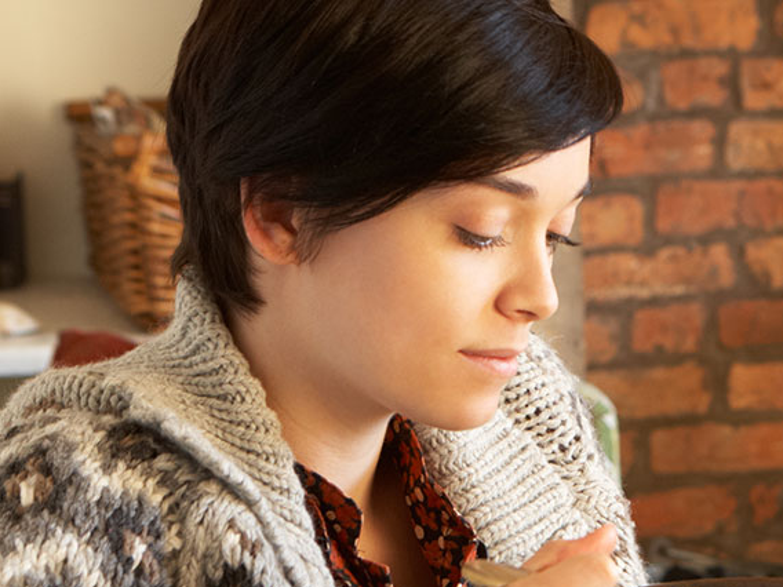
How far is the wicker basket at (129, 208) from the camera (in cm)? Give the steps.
Endpoints: (111, 87), (152, 330)
Real size ≈ 37.3 cm
Size in pixels = sqrt((152 - 111)^2 + (330 - 87)^2) = 246 px
Focal length ≈ 1680 px
Distance from the camera = focal length * real size / size in pixels = 1680 * 37.3 / 246 = 254.7 cm
